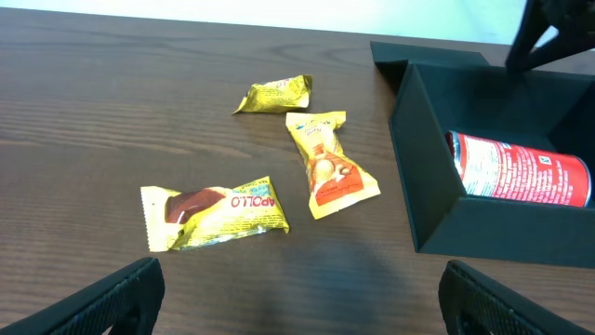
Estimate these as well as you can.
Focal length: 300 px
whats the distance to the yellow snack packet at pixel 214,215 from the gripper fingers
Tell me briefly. Straight-line range from the fingertips to the yellow snack packet at pixel 214,215: 16 centimetres.
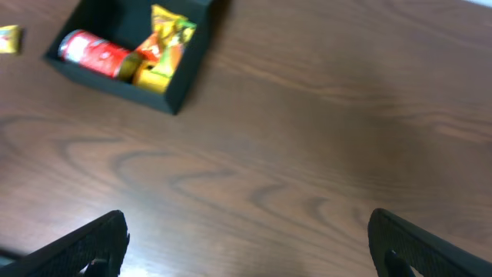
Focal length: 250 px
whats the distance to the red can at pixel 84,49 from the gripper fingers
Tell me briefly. Straight-line range from the fingertips to the red can at pixel 84,49: 41 centimetres.
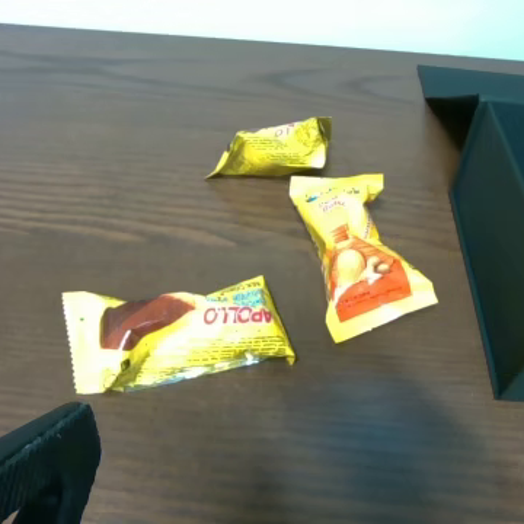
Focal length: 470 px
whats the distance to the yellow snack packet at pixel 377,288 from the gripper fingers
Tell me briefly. Straight-line range from the fingertips to the yellow snack packet at pixel 377,288: 18 centimetres.
